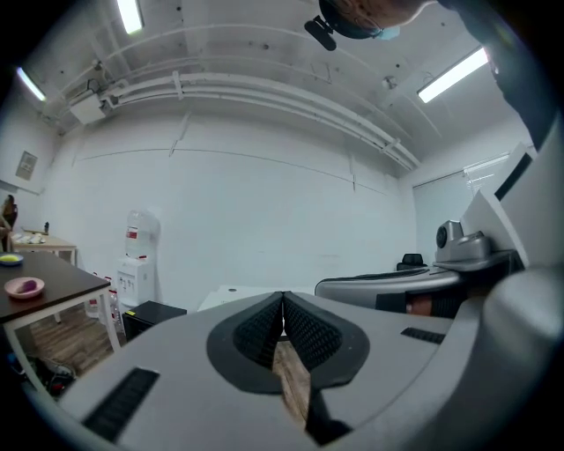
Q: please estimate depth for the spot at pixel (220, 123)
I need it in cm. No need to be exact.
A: 135 centimetres
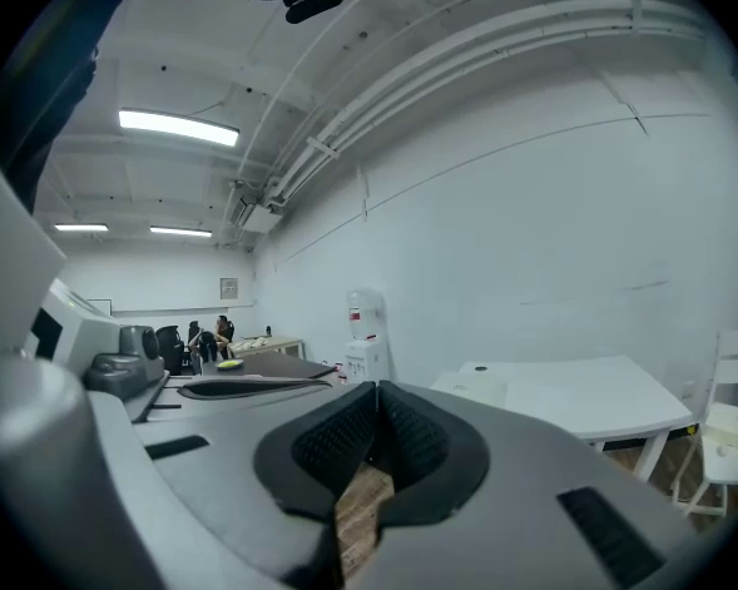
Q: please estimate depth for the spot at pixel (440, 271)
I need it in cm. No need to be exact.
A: 134 centimetres
